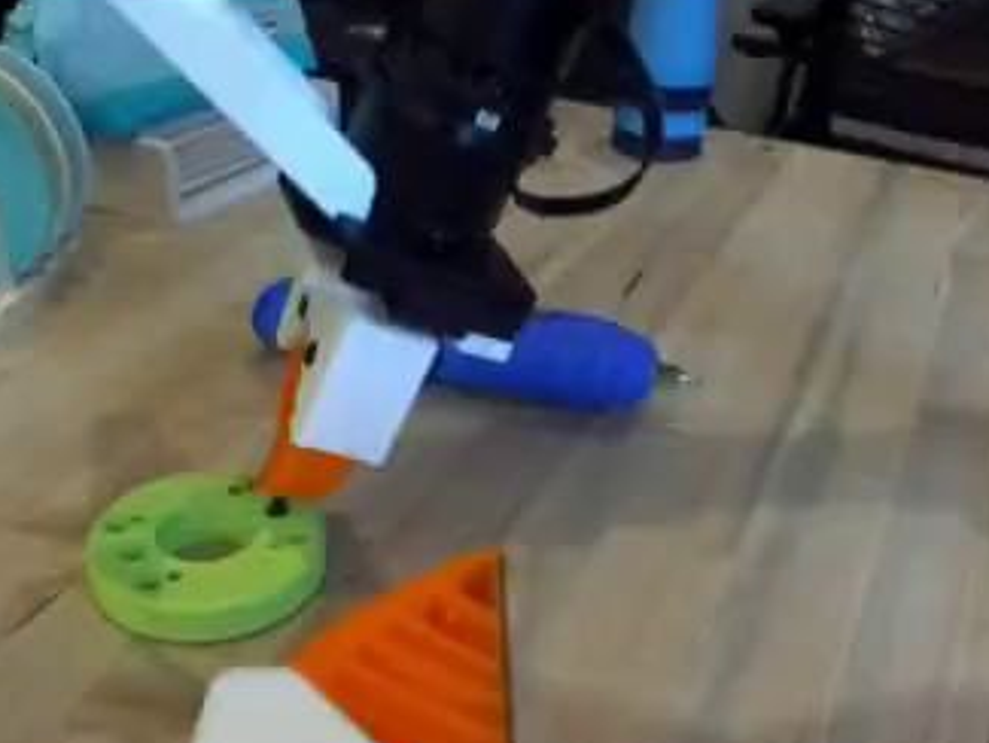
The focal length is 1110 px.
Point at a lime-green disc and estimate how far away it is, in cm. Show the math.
Position in the image: (205, 552)
Endpoints: (86, 558), (324, 558)
Size in the image = 324 - 86 = 238 px
Real size ≈ 8.7 cm
Depth = focal length · real size / size in the image = 1110 · 8.7 / 238 = 40.6 cm
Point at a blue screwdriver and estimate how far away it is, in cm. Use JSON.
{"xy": [585, 366], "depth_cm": 53.1}
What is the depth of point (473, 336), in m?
0.365
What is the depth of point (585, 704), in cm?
39.6
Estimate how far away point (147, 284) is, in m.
0.643
